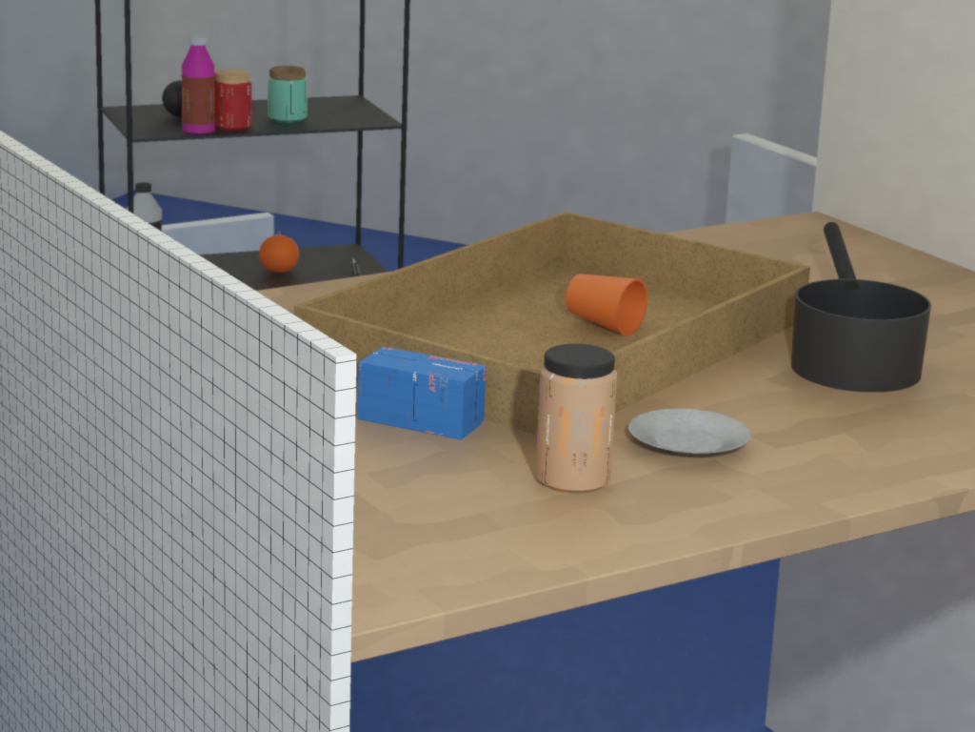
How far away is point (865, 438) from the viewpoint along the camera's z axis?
252.0 centimetres

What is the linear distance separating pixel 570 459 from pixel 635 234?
80.6cm

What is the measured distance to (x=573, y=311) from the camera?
9.364 ft

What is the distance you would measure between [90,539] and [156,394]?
0.314m

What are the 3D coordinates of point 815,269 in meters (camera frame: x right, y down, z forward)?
(0.482, -0.142, 3.163)

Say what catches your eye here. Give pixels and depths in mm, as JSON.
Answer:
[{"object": "cup", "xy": [608, 301], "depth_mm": 2802}, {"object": "box", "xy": [422, 393], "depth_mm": 2470}]

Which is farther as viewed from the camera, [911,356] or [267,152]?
[267,152]

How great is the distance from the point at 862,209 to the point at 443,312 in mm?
824

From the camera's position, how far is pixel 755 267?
9.689 ft

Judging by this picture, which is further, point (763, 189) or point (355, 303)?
point (763, 189)

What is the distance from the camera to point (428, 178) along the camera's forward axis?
6533 mm

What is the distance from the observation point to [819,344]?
267.6 centimetres

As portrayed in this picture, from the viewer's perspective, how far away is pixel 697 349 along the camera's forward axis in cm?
270.2

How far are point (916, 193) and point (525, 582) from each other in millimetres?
1387

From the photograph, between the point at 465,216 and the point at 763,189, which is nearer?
the point at 763,189

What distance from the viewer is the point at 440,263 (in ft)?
9.476

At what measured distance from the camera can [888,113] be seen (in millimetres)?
3293

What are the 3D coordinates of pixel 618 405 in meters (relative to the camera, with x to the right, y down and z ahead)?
(0.156, 0.047, 2.572)
